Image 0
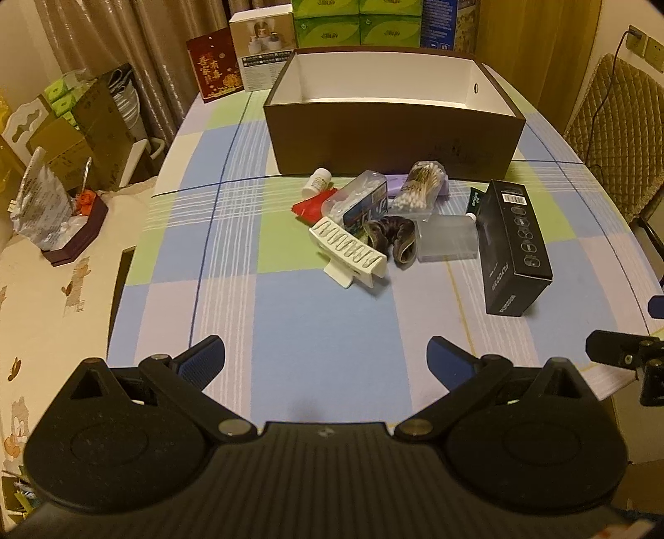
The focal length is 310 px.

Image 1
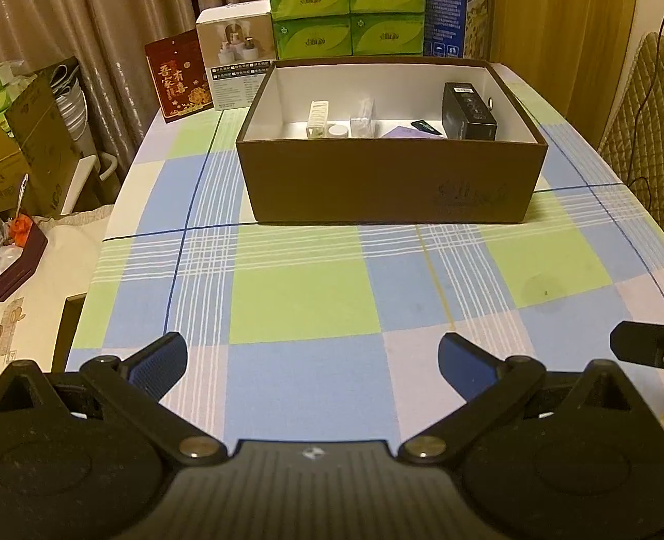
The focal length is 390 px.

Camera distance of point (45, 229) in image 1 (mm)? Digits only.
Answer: 907
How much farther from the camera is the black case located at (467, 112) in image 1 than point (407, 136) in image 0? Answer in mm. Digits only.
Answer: 108
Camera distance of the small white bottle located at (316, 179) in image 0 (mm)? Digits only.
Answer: 396
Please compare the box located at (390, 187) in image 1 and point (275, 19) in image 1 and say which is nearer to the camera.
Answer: box located at (390, 187) in image 1
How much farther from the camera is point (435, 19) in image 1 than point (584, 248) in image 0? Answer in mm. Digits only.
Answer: 250
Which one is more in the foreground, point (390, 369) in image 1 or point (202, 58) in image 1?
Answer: point (390, 369) in image 1
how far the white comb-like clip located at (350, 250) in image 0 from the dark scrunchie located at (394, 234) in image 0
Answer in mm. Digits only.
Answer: 61
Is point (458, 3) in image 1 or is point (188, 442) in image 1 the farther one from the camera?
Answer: point (458, 3) in image 1
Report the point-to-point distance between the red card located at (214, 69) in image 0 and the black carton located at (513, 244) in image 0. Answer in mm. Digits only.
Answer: 657
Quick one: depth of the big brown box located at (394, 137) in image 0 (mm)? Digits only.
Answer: 367
